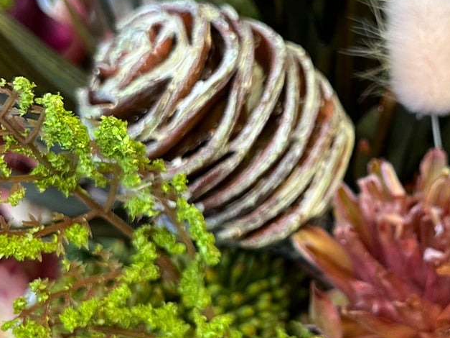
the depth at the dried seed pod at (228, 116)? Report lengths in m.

Somewhere near 0.269 meters.

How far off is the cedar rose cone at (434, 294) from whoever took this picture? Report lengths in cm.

Approximately 28.2 centimeters.

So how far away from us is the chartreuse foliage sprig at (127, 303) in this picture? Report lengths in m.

Close to 0.291 meters.

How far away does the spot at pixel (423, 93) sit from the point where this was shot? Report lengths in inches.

About 11.6 inches.

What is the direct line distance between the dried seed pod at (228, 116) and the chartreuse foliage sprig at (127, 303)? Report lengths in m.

I get 0.055 meters.

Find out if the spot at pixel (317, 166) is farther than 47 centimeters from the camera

No.

